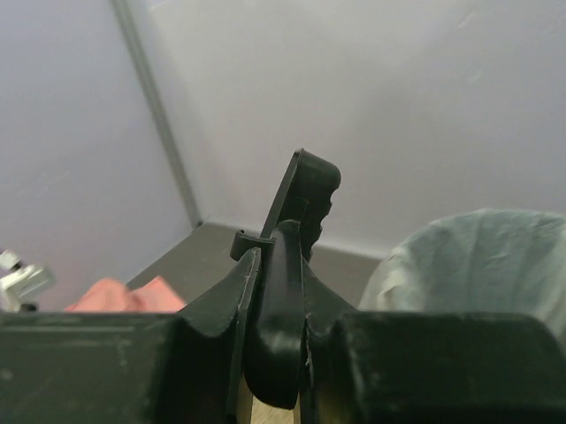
Of point (55,44) and the scoop at pixel (304,190), the one in front from the camera's view is the scoop at pixel (304,190).
Point (162,124) is farther from the camera than point (336,77) by 309 mm.
Point (449,86) lies at a distance from the scoop at pixel (304,190) of about 504 mm.
